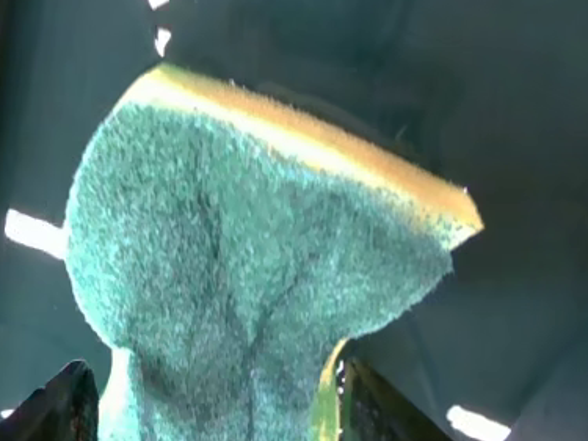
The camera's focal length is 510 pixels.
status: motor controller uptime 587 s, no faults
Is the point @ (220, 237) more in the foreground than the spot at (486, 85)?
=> yes
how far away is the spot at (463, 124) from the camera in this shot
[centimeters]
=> approximately 10.8 cm
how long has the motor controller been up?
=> it's been up for 587 s.
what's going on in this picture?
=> a fuzzy green cloth with a yellow-orange edge sits between two dark gripper fingers, over a dark shiny surface with bright reflections.
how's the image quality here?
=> a bit soft, with bright glare spots
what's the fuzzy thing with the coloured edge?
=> looks like a cleaning cloth
